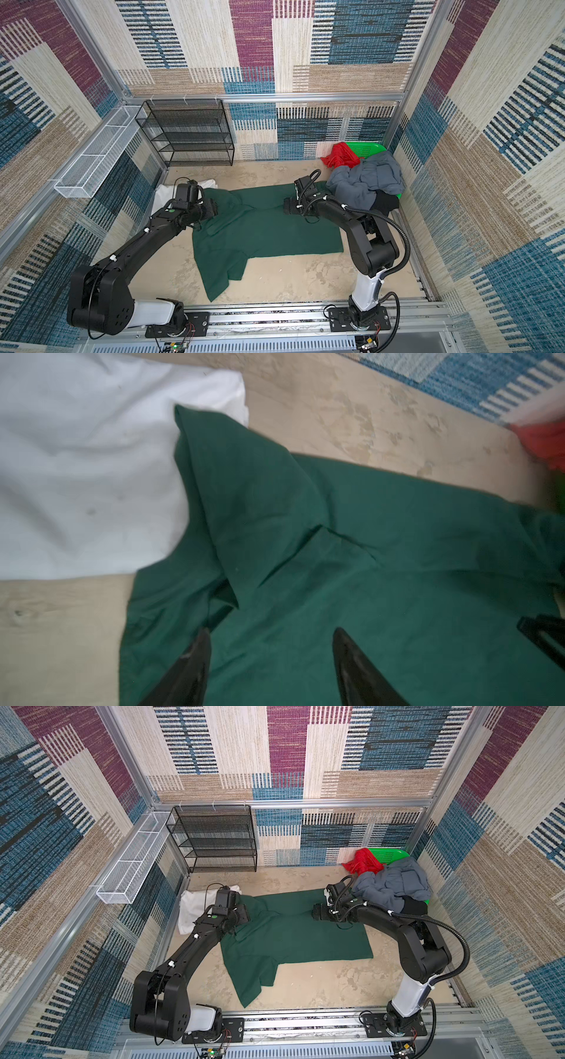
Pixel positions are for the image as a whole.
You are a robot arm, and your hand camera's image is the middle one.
Question: Let me know the depth of the white t-shirt near (85, 475). Report lengths in centimeters. No need to be exact.
Answer: 18 centimeters.

Question: Tell me the up/down offset of the white t-shirt near (85, 475) relative to the end effector's line of sight in the wrist image. Report lengths in centimeters. No need to be exact.
Answer: 4 centimeters up.

Question: How far do I shift left or right to line up with the white t-shirt near (85, 475), in centimeters? No need to be exact.
Answer: Roughly 17 centimeters left for the white t-shirt near (85, 475).

